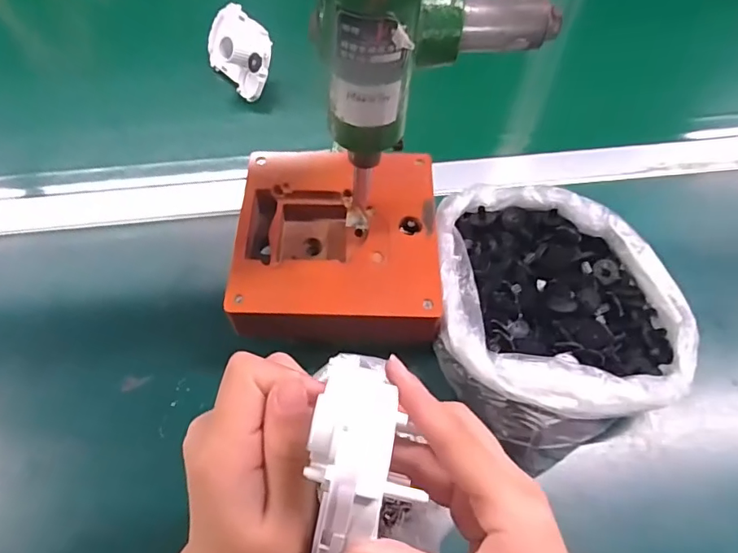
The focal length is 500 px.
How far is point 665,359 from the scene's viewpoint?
378 mm

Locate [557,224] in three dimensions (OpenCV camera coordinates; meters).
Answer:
(0.150, -0.042, 0.410)

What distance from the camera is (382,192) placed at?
0.391 meters

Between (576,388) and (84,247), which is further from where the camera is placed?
(84,247)

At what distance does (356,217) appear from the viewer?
0.392 metres

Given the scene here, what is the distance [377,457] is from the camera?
186mm

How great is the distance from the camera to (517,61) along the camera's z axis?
1005 millimetres

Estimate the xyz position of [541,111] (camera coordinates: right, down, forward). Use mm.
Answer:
(350, -337, 1044)

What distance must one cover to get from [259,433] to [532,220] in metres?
0.304

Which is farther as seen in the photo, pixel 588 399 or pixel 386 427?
pixel 588 399

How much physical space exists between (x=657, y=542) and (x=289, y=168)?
1.207 feet

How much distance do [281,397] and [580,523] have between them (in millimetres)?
282

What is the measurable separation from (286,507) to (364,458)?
36 millimetres

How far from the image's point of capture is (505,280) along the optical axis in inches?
15.29

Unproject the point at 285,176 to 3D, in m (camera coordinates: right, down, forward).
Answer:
(-0.067, -0.080, 0.394)

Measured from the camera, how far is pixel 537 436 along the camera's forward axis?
331 mm

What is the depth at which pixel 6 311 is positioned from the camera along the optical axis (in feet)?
1.356

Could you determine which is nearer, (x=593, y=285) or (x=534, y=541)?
(x=534, y=541)

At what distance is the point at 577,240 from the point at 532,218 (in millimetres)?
37

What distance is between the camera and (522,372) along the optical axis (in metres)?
0.337

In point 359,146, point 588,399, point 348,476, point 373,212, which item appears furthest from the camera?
point 373,212

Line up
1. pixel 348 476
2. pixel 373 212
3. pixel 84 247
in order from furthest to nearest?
pixel 84 247, pixel 373 212, pixel 348 476
